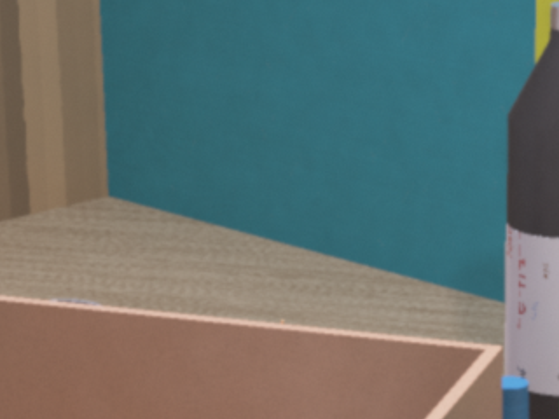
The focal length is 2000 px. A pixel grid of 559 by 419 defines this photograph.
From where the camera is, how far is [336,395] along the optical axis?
1.30 meters

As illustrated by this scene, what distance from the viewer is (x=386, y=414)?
129.5 cm

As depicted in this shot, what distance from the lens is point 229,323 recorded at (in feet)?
4.33

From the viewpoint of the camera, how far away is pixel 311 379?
1.31 meters

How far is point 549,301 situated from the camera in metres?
1.39

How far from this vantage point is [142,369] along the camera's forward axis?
4.441 feet

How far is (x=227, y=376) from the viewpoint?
133.1 cm

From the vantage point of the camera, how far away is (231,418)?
133.8 centimetres

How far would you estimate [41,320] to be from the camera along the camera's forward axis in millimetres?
1373
